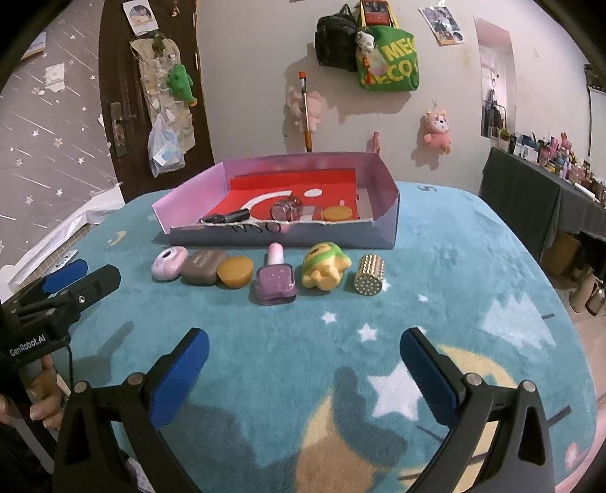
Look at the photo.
the spot at x=146, y=227 range from camera:
38 cm
depth reading for the spot at x=373, y=421:
11 cm
depth reading for the spot at x=436, y=177:
120 cm
